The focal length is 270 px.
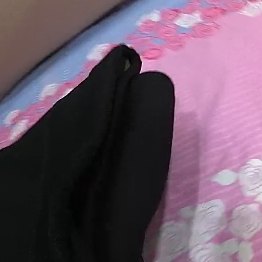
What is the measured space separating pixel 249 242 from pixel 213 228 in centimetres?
2.5

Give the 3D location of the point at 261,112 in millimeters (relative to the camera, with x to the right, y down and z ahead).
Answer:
(96, -17, 185)

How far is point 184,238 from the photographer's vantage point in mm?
154

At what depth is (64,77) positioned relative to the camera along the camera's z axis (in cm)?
41.7

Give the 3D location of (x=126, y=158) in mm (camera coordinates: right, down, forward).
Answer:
(-2, 14, 136)

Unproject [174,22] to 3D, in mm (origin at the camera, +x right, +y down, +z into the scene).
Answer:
(61, -144, 338)

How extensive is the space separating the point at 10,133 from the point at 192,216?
342mm

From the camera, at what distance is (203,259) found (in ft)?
0.457

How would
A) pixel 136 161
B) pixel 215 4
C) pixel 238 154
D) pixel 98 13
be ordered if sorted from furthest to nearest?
pixel 98 13, pixel 215 4, pixel 238 154, pixel 136 161

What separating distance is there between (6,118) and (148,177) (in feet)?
1.303

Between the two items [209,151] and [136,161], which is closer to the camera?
[136,161]

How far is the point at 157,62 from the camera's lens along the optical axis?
0.301 meters

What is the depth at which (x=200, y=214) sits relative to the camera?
0.160 m

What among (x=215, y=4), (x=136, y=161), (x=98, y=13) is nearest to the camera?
(x=136, y=161)

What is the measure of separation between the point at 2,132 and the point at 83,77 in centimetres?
17.4

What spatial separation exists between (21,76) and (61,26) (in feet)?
0.446

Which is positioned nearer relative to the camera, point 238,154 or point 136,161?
point 136,161

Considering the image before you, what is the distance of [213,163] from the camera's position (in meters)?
0.180

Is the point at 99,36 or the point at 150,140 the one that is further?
the point at 99,36

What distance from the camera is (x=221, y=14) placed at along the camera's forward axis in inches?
11.92

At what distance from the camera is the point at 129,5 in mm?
433

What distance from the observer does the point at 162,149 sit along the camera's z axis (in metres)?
0.146

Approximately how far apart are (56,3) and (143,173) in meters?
0.342
